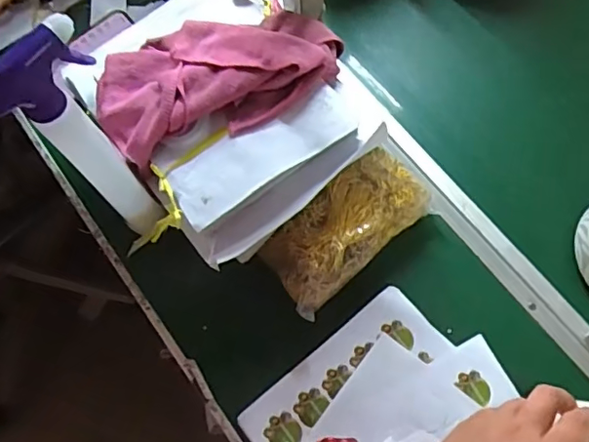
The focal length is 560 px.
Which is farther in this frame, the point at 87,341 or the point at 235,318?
the point at 87,341

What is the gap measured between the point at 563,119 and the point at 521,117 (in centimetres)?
5.1

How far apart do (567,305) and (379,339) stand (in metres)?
0.206

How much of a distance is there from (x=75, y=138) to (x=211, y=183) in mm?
123

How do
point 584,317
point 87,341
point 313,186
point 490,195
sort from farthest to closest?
point 87,341
point 490,195
point 584,317
point 313,186

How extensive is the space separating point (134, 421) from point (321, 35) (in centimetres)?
99.0

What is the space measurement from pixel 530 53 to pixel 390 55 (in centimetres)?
18.3

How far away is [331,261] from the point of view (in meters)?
0.556

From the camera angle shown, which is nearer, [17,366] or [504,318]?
[504,318]

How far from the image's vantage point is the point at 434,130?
696mm

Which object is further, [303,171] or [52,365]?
[52,365]

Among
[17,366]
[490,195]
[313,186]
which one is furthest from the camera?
[17,366]

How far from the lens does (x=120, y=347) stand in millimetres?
1196

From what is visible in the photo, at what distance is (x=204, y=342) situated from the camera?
24.79 inches

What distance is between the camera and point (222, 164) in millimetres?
526

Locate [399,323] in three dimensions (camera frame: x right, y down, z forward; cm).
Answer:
(11.1, 10.8, 59.0)

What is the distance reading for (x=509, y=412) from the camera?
0.396 metres

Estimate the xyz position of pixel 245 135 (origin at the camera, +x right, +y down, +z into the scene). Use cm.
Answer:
(-4.7, -8.3, 53.8)

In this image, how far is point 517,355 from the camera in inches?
22.82

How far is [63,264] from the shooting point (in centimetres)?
102.4

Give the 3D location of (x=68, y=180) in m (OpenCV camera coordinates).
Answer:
(-0.248, -0.044, 0.626)

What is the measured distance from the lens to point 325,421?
21.95 inches

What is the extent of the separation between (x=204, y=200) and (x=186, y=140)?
71 mm
